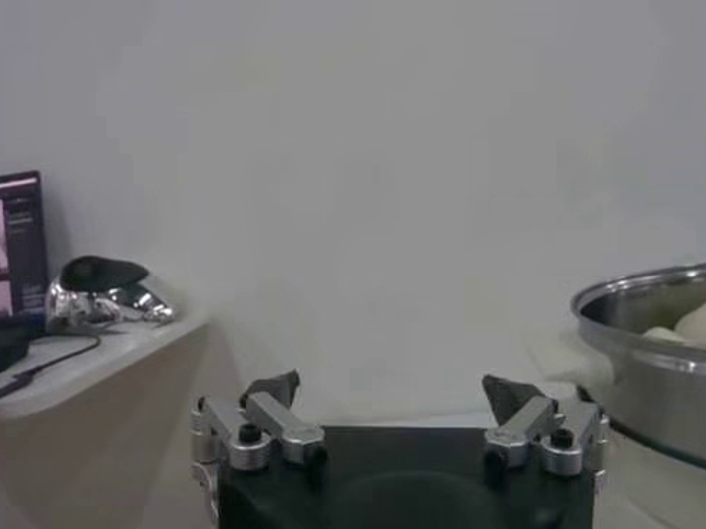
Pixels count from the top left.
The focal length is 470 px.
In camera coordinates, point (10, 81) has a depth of 75 centimeters.
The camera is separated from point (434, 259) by 66 centimeters.
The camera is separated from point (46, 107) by 74 centimeters.
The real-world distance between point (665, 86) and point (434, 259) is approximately 38 centimeters.
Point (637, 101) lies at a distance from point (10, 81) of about 92 centimeters.
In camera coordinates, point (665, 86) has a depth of 60 centimeters.
